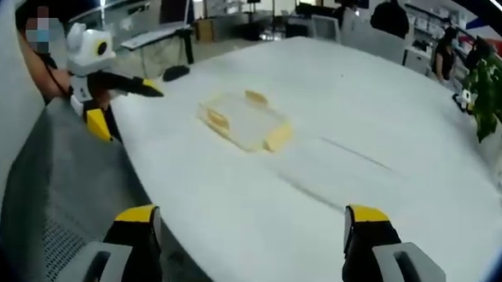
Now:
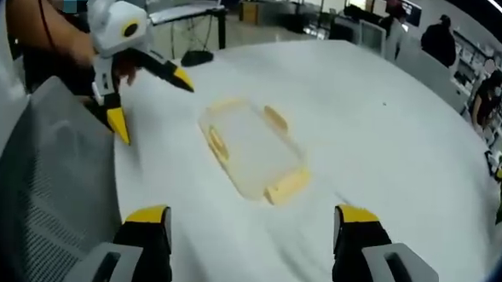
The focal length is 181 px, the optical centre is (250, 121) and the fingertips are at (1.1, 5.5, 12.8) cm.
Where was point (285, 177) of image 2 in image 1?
[273, 132]
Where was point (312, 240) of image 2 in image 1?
[309, 167]
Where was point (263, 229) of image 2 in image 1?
[267, 168]
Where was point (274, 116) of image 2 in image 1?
[253, 95]
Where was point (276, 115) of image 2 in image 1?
[255, 94]
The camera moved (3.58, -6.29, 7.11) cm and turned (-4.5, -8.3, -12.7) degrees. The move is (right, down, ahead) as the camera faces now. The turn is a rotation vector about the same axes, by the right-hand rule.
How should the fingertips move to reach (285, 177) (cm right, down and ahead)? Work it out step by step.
Match in image 1: (273, 132)
Lens distortion: small
With the camera's turn undone = (273, 132) rotated by (4.5, 8.3, 12.7) degrees = (299, 126)
Shift in y = 126 - 177 = -51 px
Pixels from centre = 126 - 121 = 5 px
Depth = (focal length * move down - pixels from centre * move ahead) / shift = (181 * (-6.29) - 5 * 7.11) / (-51) = (-1138.49 - 35.55) / (-51) = -1174.04 / (-51) = 23.0 cm
Right of the camera ~ 4.8 cm
Down from the camera ~ 7.5 cm
Offset = (right, down, depth) - fingertips = (4.8, 7.5, 23.0) - (1.1, 5.5, 12.8) = (3.7, 2.0, 10.2) cm
Would the fingertips close on that exact spot? no
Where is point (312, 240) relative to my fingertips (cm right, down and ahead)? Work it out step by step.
Match in image 1: (309, 167)
Lens distortion: too large to triangulate
Estimated depth ~ 15.9 cm
Right of the camera ~ 6.8 cm
Down from the camera ~ 13.1 cm
Offset = (right, down, depth) - fingertips = (6.8, 13.1, 15.9) - (1.1, 5.5, 12.8) = (5.7, 7.6, 3.1) cm
Would the fingertips close on that exact spot? no
